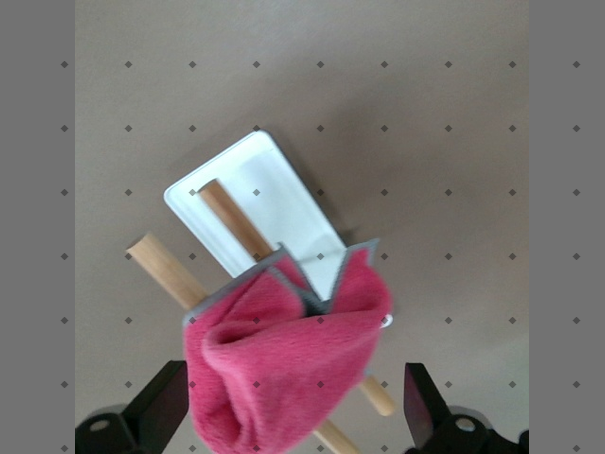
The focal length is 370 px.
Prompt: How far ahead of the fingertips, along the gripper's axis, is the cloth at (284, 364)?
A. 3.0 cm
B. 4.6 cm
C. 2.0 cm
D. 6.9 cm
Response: A

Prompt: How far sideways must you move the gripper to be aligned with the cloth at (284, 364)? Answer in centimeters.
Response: Left: 0.9 cm.

